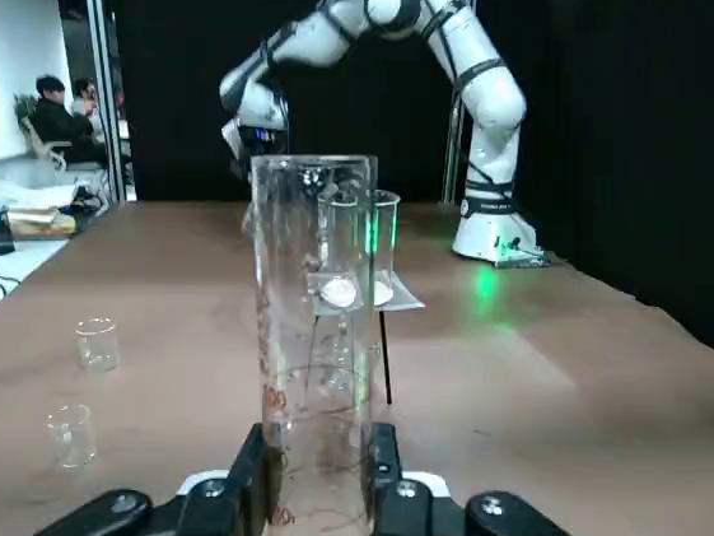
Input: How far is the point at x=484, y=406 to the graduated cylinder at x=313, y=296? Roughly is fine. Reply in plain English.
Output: The point at x=484, y=406 and the graduated cylinder at x=313, y=296 are 55 centimeters apart.
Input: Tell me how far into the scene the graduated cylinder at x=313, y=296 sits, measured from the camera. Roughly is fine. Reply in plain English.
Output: From the lens, the graduated cylinder at x=313, y=296 is about 12 centimeters away.
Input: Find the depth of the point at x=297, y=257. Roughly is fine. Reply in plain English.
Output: The point at x=297, y=257 is at a depth of 12 centimeters.
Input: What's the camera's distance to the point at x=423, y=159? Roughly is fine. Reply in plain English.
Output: The point at x=423, y=159 appears at a camera distance of 181 centimeters.
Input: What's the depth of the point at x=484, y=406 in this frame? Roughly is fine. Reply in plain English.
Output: The point at x=484, y=406 lies at roughly 61 centimeters from the camera.
